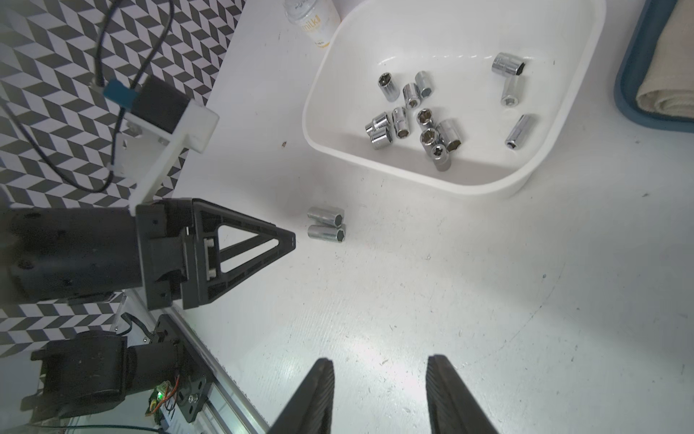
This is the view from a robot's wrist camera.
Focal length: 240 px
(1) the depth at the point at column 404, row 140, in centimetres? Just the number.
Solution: 26.8
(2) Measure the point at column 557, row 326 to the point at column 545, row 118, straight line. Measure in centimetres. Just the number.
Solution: 15.7
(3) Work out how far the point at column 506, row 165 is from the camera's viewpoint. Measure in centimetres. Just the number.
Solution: 21.5
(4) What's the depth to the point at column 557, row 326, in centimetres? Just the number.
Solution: 17.7
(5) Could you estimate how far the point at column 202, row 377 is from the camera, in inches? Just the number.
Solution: 13.5
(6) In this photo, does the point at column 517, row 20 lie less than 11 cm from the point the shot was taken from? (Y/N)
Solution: N
